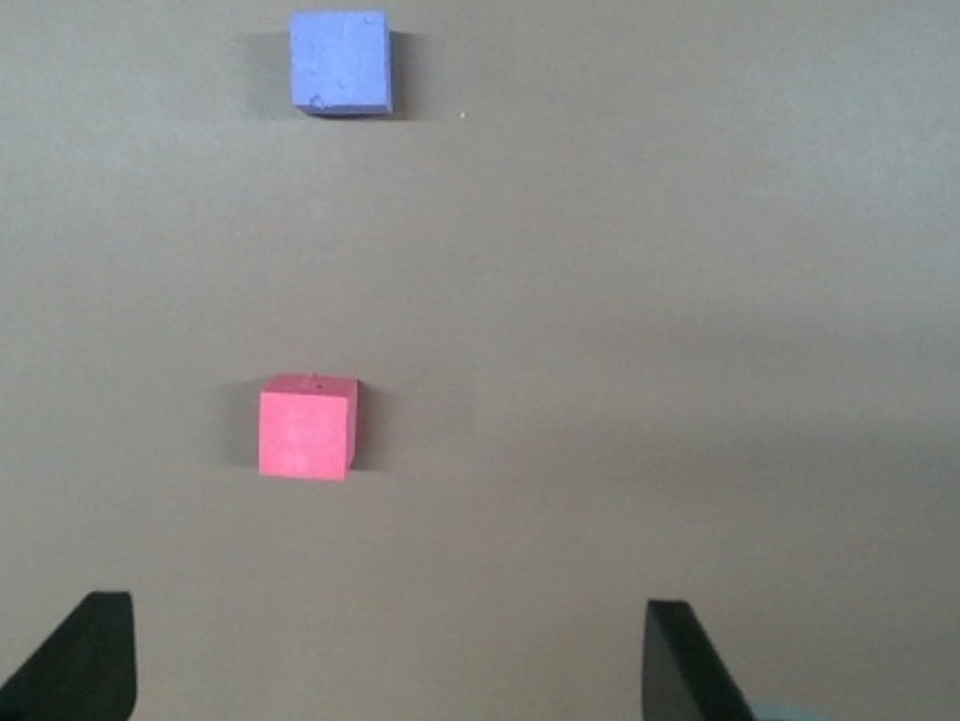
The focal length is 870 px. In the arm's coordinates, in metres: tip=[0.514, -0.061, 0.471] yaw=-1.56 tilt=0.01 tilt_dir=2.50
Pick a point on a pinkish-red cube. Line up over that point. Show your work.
Pinkish-red cube: pixel (311, 429)
Going straight down, the gripper lands at: (434, 345)
Error right in the picture ≈ -0.085 m
Error up in the picture ≈ -0.049 m
Picture right, in the arm's axes = (cos(yaw), sin(yaw)) = (cos(-1.56), sin(-1.56)) = (0.011, -1.000)
Picture up, in the arm's axes = (-sin(yaw), cos(yaw)) = (1.000, 0.011)
Move = error right * picture right + error up * picture up = -0.085 * (0.011, -1.000) + (-0.049) * (1.000, 0.011) = (-0.050, 0.084) m
Target = tip + move = (0.514, -0.061) + (-0.050, 0.084) = (0.464, 0.023) m
Distance to move = sqrt((-0.050)^2 + 0.084^2) = 0.098 m
Lined up before the move (within 0.02 m)? 0.098 >= 0.02, so no
